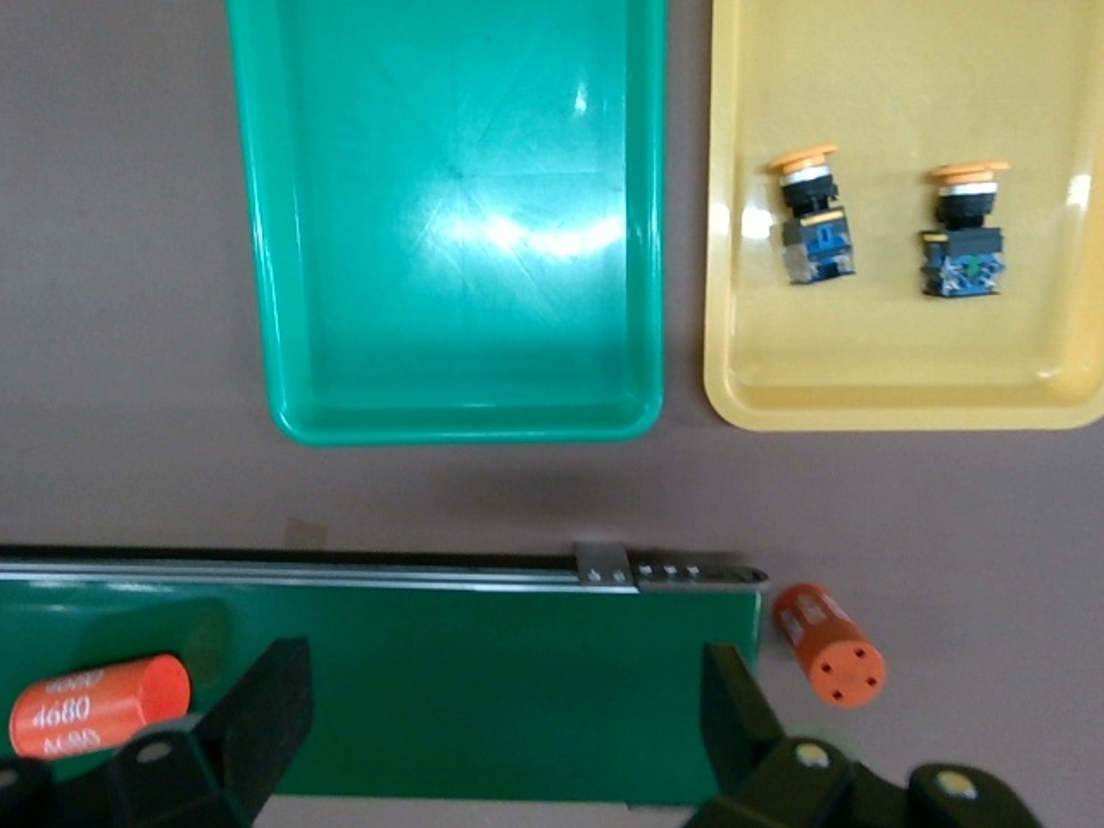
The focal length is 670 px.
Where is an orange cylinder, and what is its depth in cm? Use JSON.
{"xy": [840, 663], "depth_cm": 39.8}
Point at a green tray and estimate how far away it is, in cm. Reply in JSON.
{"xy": [454, 159], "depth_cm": 41.7}
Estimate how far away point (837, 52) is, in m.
0.398
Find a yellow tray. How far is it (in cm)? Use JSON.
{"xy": [915, 85], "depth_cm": 40.1}
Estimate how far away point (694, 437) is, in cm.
44.9
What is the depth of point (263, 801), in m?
0.126
